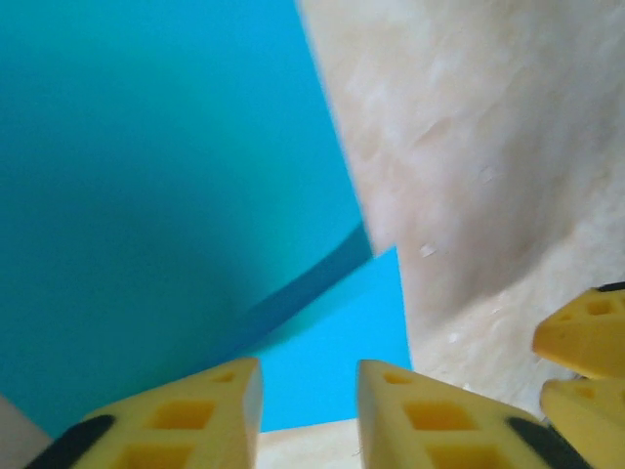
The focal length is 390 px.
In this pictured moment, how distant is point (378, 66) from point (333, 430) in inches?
5.02

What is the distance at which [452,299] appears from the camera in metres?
0.176

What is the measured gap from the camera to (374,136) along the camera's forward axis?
0.126m

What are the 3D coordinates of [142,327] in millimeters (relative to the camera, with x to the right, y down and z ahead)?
(-39, 21, 90)

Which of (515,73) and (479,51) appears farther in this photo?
(515,73)

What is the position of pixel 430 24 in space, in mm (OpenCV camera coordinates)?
(43, -74, 132)

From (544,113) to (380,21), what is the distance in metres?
0.130

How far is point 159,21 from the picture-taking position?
8.0 centimetres

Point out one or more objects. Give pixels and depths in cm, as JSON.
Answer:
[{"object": "paper", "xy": [166, 176], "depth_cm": 8.7}]

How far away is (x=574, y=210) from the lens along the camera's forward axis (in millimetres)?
254

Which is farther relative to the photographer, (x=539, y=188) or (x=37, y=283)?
(x=539, y=188)

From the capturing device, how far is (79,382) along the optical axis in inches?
3.32

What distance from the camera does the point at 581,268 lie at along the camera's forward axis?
28.6 cm

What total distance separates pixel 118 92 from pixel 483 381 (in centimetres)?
22.4

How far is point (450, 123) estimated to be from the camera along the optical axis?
15.0 centimetres

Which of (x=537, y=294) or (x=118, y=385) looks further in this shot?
(x=537, y=294)

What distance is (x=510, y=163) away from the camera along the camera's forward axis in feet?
0.610

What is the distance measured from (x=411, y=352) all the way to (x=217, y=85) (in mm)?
130
